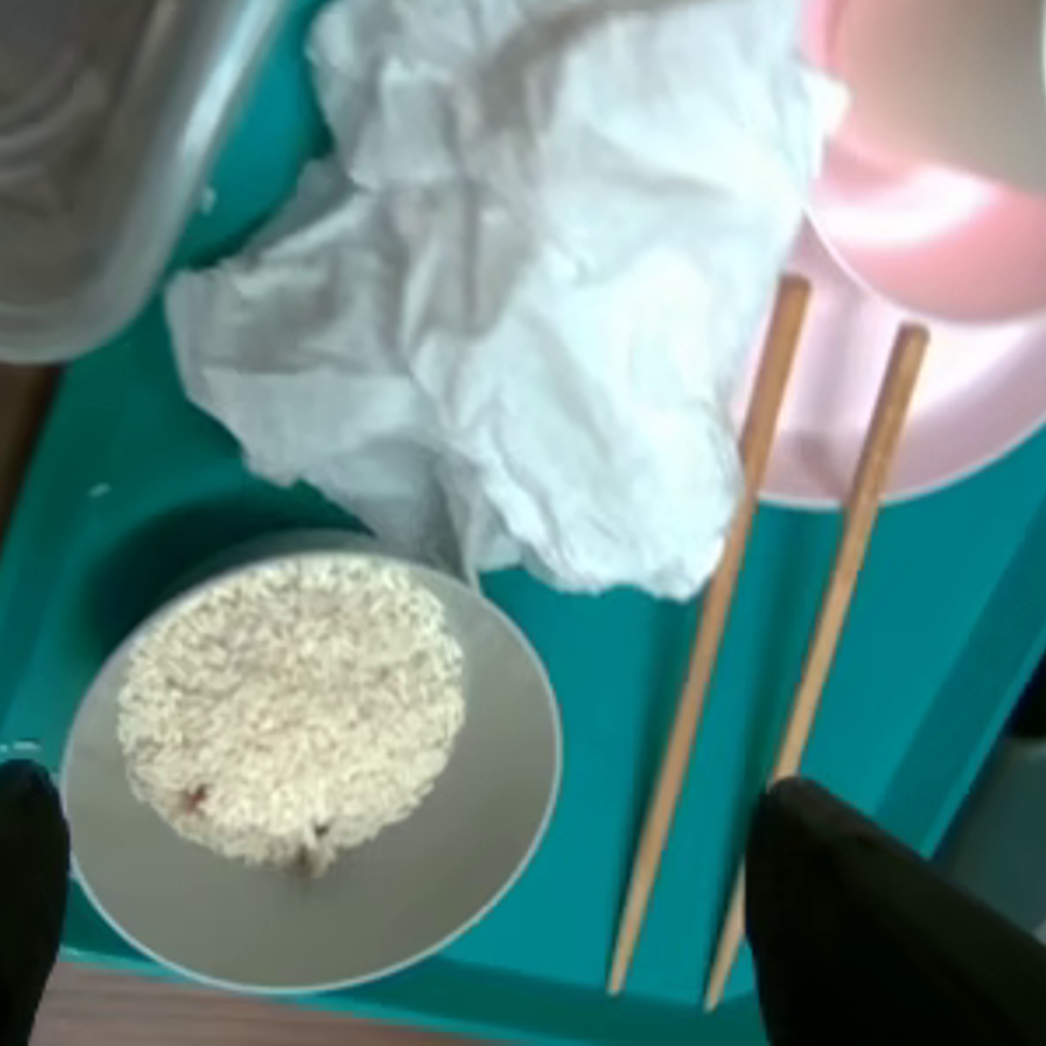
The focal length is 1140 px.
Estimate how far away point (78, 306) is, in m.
0.17
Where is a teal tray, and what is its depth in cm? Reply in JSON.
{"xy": [141, 498], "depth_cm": 28.8}
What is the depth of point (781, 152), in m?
0.23
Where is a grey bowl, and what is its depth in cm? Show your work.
Position in the image: (257, 928)
Edge pixels: (137, 943), (481, 599)
Size in the image = √((481 − 137)² + (943 − 599)²) = 486 px
Real size ≈ 11.9 cm
Depth = focal length × real size / size in the image = 1140 × 11.9 / 486 = 27.9 cm
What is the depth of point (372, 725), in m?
0.30
